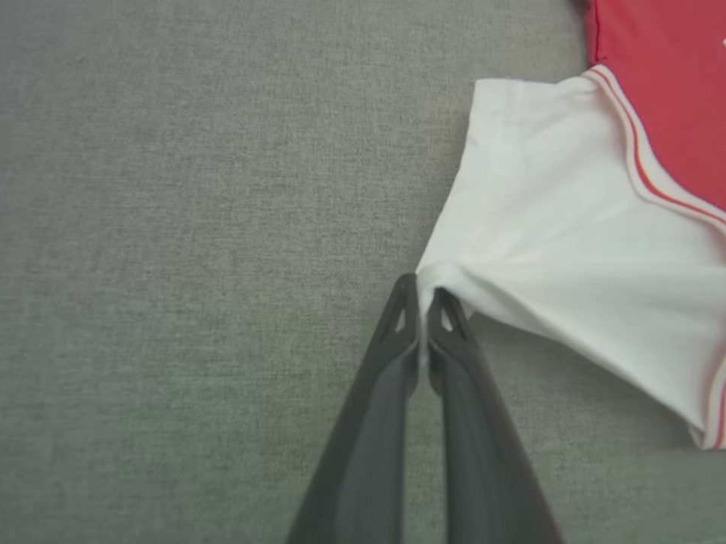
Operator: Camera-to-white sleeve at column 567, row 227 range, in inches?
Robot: 4.8 inches.
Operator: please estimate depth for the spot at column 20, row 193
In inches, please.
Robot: 5.3 inches.
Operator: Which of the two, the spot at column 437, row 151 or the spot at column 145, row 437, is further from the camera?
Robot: The spot at column 437, row 151.
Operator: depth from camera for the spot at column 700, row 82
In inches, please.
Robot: 5.7 inches.
